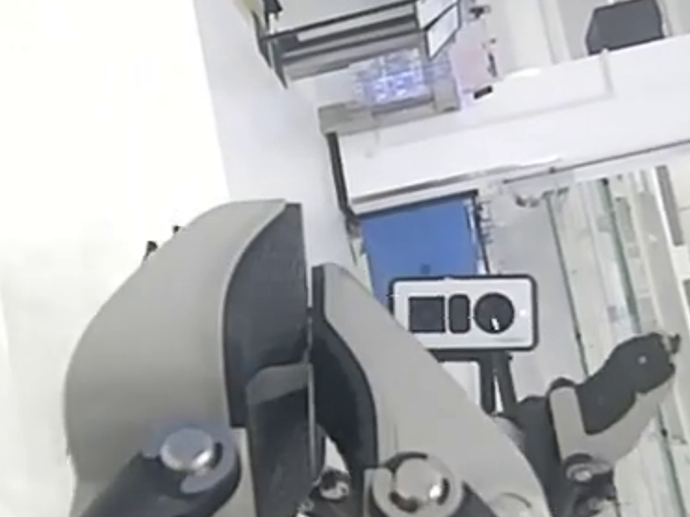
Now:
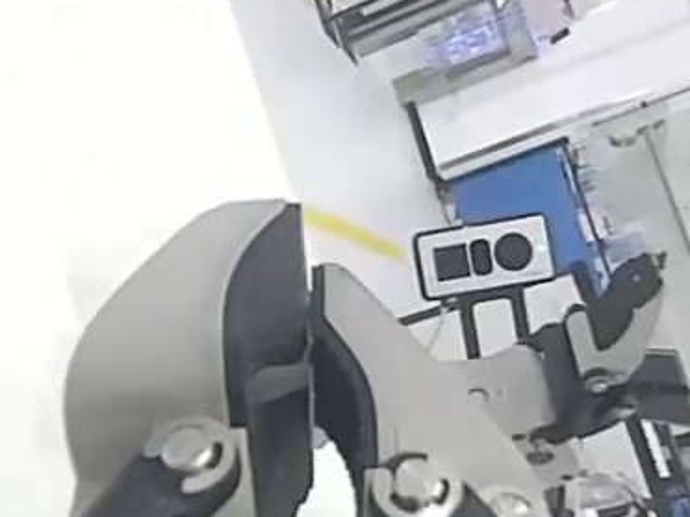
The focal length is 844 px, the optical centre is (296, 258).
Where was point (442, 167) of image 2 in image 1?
[355, 201]
